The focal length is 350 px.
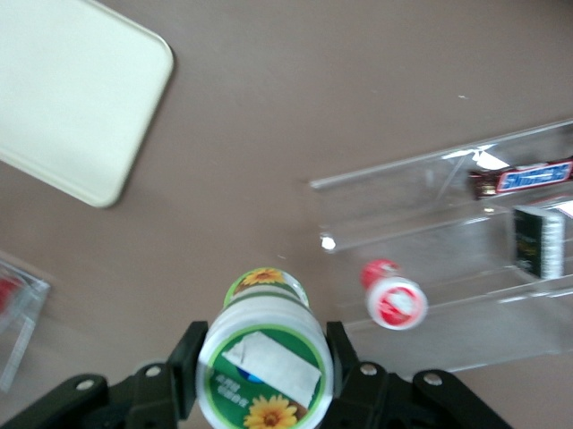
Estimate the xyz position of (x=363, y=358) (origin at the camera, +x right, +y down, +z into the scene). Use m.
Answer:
(0.099, 0.196, 0.467)

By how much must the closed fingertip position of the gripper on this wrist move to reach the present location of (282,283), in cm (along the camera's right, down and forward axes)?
(0.5, -1.7, 2.8)

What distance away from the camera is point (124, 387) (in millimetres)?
102

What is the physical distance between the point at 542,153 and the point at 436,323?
0.297 metres

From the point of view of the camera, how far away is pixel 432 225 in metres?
0.470

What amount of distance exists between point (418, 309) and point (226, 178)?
0.318 metres

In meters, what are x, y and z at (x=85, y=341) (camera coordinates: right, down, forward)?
(-0.345, 0.214, 0.574)

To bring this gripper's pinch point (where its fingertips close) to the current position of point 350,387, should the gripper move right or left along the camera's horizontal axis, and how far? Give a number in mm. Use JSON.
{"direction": "right", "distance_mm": 27}

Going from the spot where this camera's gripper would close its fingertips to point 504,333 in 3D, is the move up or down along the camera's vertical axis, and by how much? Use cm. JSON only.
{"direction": "down", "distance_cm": 8.3}

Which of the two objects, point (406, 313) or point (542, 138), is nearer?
point (406, 313)

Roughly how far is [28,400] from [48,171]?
411 millimetres

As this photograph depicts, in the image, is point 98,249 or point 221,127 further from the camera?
point 98,249

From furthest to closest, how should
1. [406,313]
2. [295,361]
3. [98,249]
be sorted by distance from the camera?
[98,249] > [406,313] > [295,361]

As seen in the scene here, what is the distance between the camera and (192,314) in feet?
1.831

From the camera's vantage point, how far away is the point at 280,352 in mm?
131

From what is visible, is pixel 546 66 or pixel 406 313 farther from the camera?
pixel 546 66

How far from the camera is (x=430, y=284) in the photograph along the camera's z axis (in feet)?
1.478

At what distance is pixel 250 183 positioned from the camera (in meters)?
0.515

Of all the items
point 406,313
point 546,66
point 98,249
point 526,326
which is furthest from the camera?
point 98,249

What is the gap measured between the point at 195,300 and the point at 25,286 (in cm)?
26.7

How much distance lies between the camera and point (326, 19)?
470 mm

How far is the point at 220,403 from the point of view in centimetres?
13.1

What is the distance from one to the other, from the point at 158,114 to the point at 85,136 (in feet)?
0.383

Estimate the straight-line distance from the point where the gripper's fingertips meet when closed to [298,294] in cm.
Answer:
3.5

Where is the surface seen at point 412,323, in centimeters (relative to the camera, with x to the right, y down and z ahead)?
(12.8, 11.5, 36.2)

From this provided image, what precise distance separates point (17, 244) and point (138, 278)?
201 mm

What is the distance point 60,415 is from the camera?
0.087 metres
